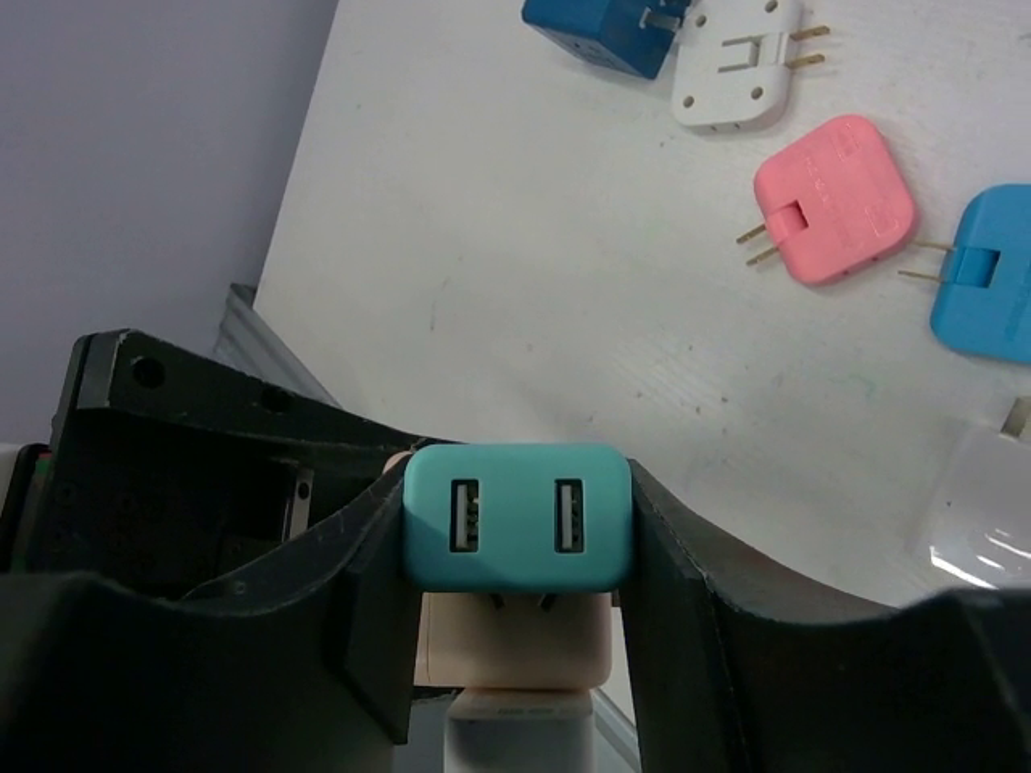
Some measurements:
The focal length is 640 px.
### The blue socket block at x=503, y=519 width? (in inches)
1.0

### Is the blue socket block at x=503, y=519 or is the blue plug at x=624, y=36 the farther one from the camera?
blue plug

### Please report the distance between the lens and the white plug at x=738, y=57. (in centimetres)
30.2

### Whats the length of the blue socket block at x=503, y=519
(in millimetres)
41

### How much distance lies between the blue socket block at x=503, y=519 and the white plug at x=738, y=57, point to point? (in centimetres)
28.4

